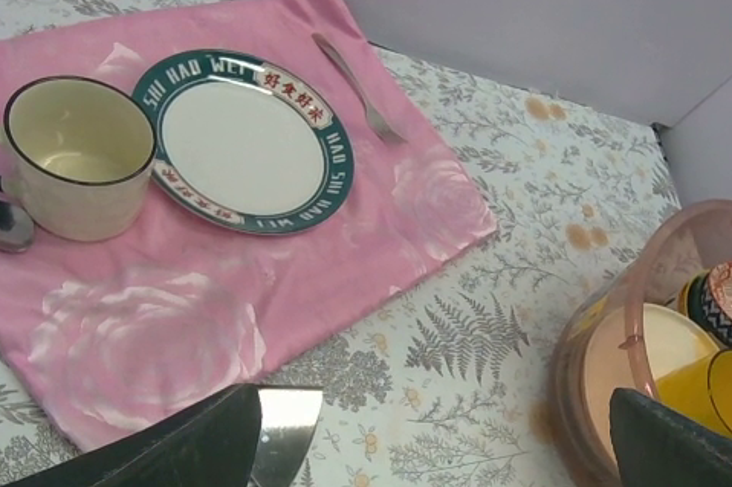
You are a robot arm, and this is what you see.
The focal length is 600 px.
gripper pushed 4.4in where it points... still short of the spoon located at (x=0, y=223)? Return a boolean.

True

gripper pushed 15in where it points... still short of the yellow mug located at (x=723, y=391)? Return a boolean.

False

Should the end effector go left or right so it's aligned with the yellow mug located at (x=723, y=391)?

Right.

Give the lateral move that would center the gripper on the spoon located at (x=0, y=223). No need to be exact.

It comes to 31cm left.

